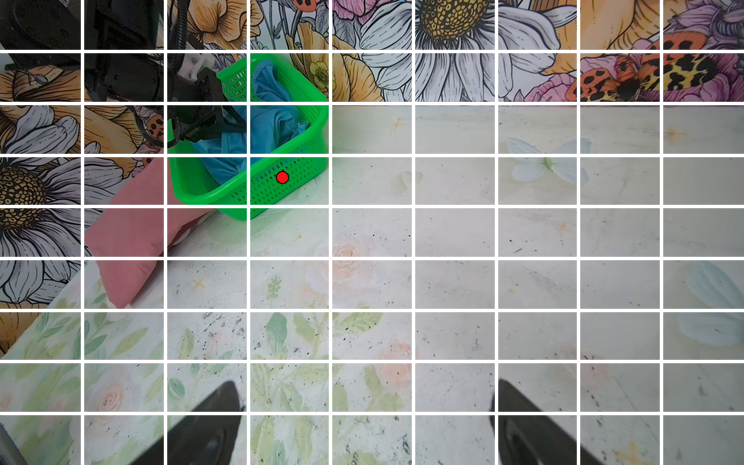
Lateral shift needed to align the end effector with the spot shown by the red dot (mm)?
For the spot shown by the red dot: 128 mm left.
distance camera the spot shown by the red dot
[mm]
Depth: 419 mm.
